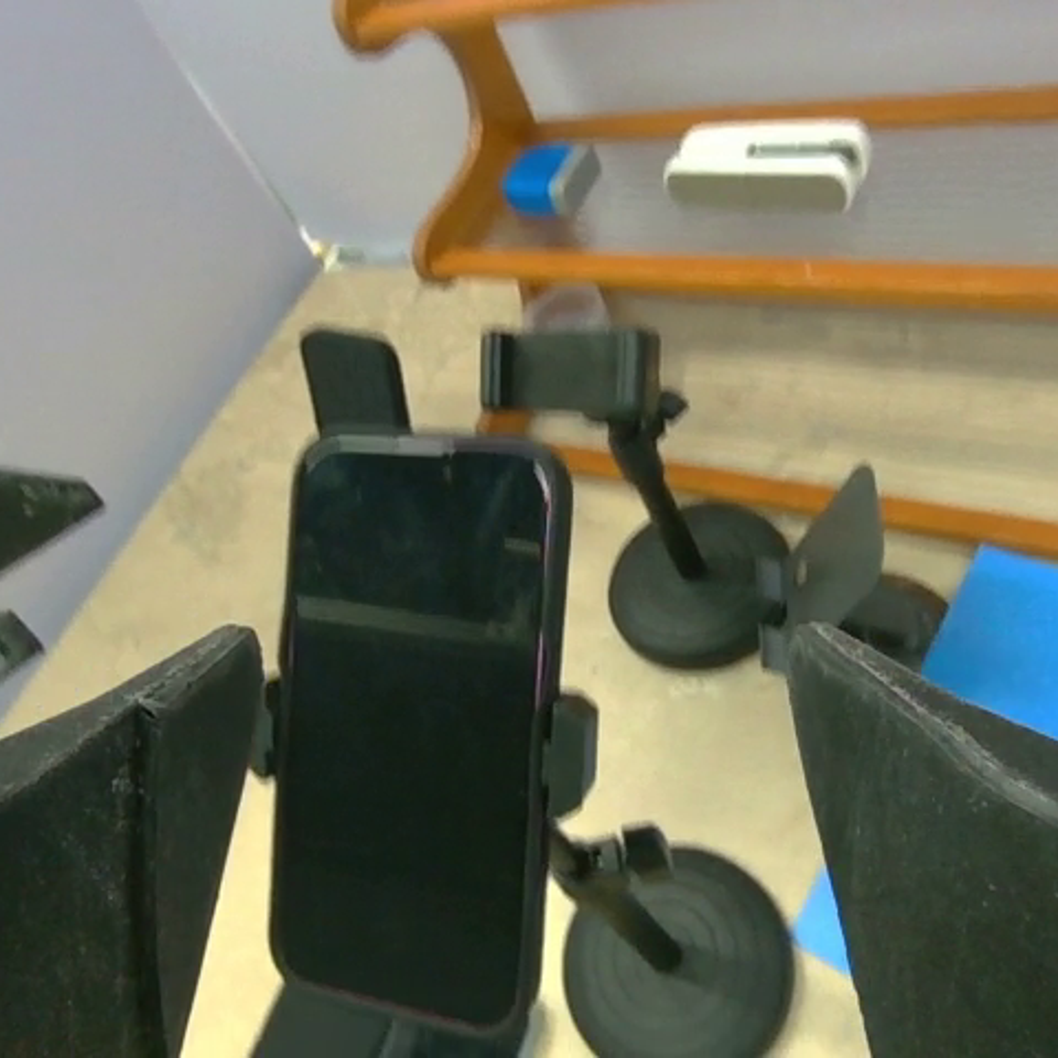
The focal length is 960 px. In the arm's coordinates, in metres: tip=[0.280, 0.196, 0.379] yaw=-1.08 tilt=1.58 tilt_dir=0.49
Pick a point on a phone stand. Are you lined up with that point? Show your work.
Phone stand: at (688, 605)
Spot straight below the gripper: below the picture
Offset right in the picture ≈ -0.045 m
Offset up in the picture ≈ 0.238 m
Picture right, in the arm's axes = (cos(yaw), sin(yaw)) = (cos(-1.08), sin(-1.08)) = (0.471, -0.882)
Picture up, in the arm's axes = (-sin(yaw), cos(yaw)) = (0.882, 0.471)
Move = offset right × picture right + offset up × picture up = -0.045 × (0.471, -0.882) + 0.238 × (0.882, 0.471) = (0.189, 0.152) m
Goal = tip + move = (0.280, 0.196) + (0.189, 0.152) = (0.469, 0.348) m
Length of the move = √(0.189² + 0.152²) = 0.243 m
Lined up (within 0.02 m)? 0.243 ≥ 0.02, so no
